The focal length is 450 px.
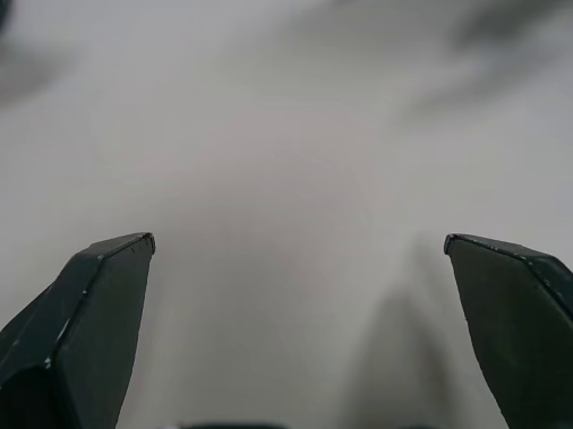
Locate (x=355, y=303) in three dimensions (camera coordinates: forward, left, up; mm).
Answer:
(114, -17, -23)

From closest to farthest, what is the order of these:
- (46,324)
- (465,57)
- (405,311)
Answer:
(46,324), (405,311), (465,57)

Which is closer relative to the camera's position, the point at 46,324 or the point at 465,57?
the point at 46,324

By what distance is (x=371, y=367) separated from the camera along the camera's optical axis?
105 mm

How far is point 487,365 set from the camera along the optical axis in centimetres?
8.6

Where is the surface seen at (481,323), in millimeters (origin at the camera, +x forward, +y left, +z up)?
(89, -38, -21)

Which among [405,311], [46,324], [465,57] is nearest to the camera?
[46,324]

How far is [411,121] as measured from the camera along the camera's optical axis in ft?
0.52

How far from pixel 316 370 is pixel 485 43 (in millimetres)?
155

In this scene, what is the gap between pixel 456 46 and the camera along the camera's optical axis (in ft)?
0.61

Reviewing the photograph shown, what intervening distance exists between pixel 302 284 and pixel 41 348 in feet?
0.23

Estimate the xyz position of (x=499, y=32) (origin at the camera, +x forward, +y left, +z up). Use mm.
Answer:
(192, -91, 78)

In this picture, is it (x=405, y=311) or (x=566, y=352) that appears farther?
(x=405, y=311)

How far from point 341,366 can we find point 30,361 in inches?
2.74

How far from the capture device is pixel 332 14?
20.7cm

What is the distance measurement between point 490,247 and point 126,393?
0.244 ft

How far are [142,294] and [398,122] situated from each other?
0.359 ft

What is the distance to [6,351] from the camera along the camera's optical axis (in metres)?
0.06

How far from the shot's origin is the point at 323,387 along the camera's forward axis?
103 mm

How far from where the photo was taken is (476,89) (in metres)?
0.17

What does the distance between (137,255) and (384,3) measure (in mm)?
180

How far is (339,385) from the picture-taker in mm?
103
